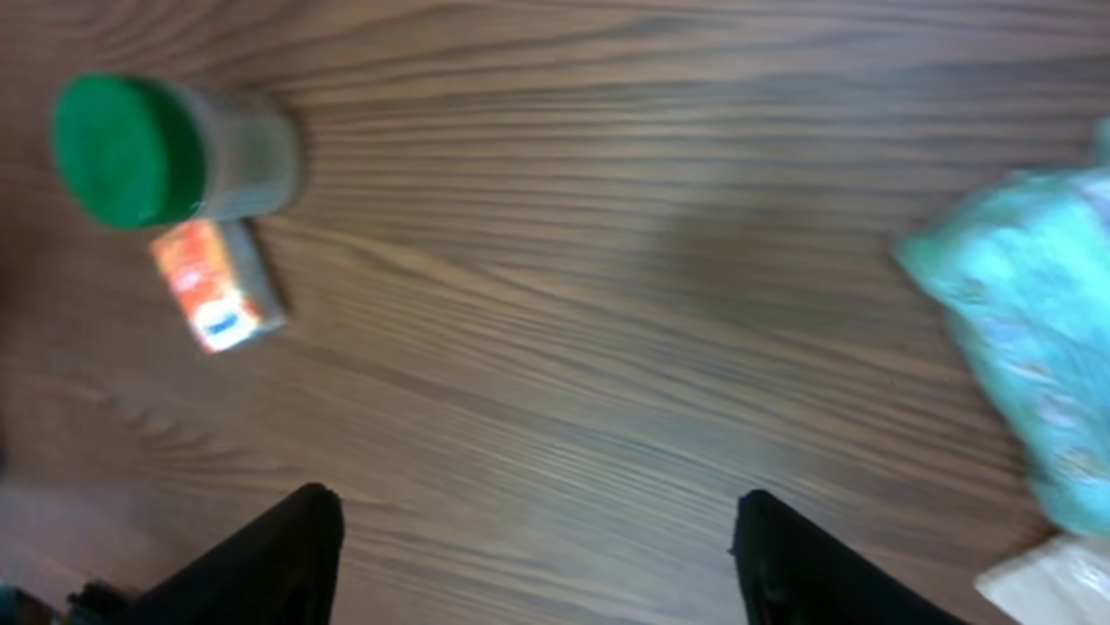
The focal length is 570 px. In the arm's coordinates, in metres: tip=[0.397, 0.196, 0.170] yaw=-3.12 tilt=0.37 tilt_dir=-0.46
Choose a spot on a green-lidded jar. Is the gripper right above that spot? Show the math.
Green-lidded jar: at (176, 153)
Where the gripper would land: (679, 296)
Gap right in the image ≈ -0.206 m
Gap up in the image ≈ 0.060 m
Image right, in the arm's axes = (cos(yaw), sin(yaw)) = (cos(-3.12), sin(-3.12)) = (-1.000, -0.022)
Image up, in the arm's axes = (-sin(yaw), cos(yaw)) = (0.022, -1.000)
Move = gap right × image right + gap up × image up = -0.206 × (-1.000, -0.022) + 0.060 × (0.022, -1.000) = (0.207, -0.055) m
Target = tip + move = (0.397, 0.196) + (0.207, -0.055) = (0.604, 0.141) m
Distance to move = √(0.207² + (-0.055)²) = 0.214 m
Lined up (within 0.02 m)? 0.214 ≥ 0.02, so no
